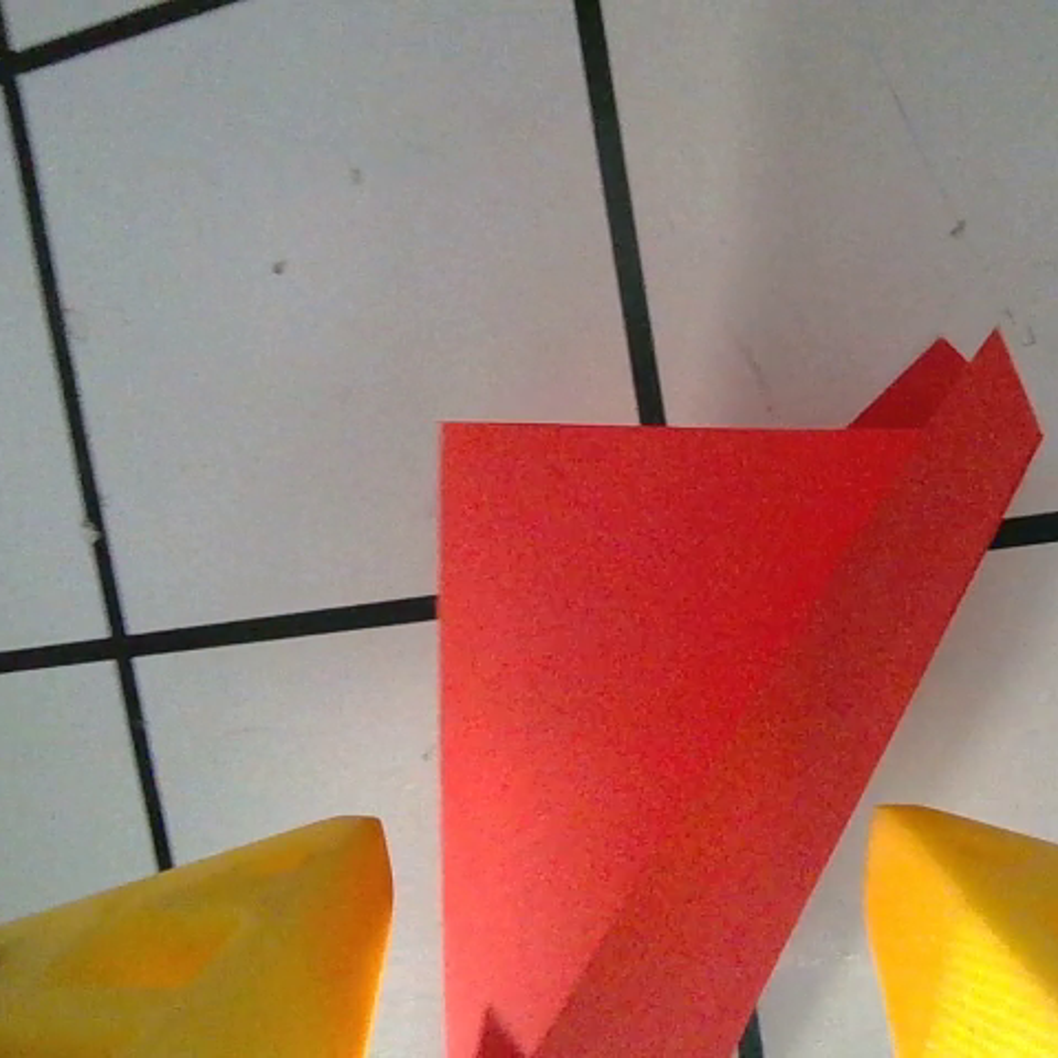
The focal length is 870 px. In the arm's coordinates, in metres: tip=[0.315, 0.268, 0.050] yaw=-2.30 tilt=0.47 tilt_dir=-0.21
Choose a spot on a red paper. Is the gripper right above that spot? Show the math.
Red paper: pixel (695, 618)
Where the gripper would land: (671, 775)
Offset right in the picture ≈ 0.004 m
Offset up in the picture ≈ 0.022 m
Picture right, in the arm's axes = (cos(yaw), sin(yaw)) = (cos(-2.30), sin(-2.30)) = (-0.666, -0.746)
Picture up, in the arm's axes = (-sin(yaw), cos(yaw)) = (0.746, -0.666)
Move = offset right * picture right + offset up * picture up = 0.004 * (-0.666, -0.746) + 0.022 * (0.746, -0.666) = (0.014, -0.018) m
New position = tip + move = (0.315, 0.268) + (0.014, -0.018) = (0.329, 0.250) m
Distance to move = sqrt(0.014^2 + (-0.018)^2) = 0.023 m
Lined up (within 0.02 m)? 0.023 >= 0.02, so no
